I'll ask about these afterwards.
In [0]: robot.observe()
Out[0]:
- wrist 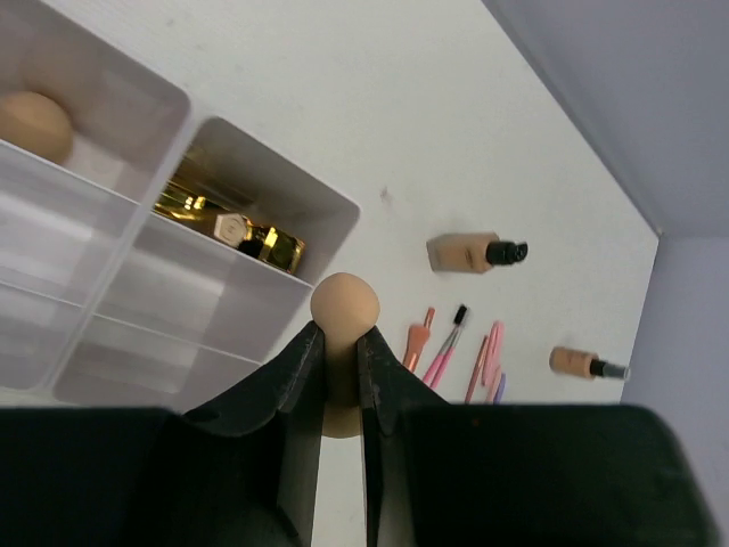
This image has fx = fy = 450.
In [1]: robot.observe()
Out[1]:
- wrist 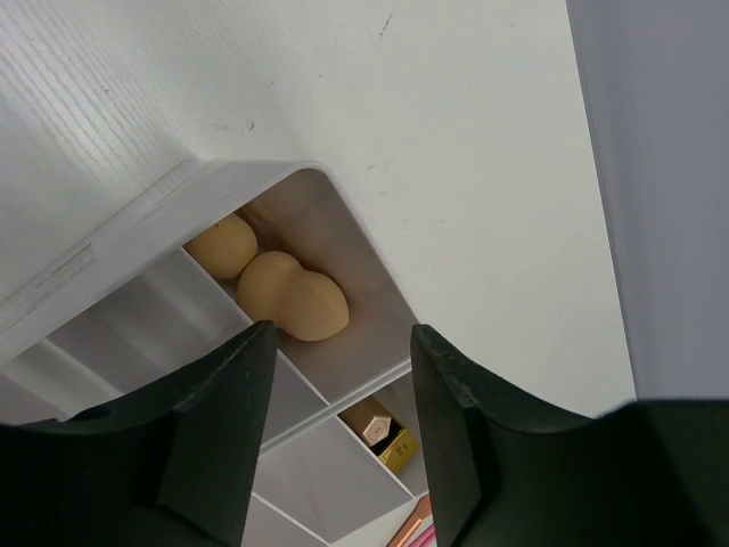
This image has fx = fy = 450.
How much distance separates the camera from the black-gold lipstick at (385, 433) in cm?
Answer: 22.4 centimetres
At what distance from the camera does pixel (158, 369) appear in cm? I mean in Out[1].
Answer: 25.2 centimetres
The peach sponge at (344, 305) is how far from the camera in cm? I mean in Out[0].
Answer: 13.1 centimetres
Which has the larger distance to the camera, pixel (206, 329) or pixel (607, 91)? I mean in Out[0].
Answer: pixel (607, 91)
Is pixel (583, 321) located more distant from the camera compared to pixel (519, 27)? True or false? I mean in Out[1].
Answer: true
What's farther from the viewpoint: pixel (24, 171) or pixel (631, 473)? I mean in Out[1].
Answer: pixel (24, 171)
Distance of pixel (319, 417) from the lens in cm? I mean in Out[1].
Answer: 18.8 centimetres
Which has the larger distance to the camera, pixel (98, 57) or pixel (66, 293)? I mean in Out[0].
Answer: pixel (66, 293)
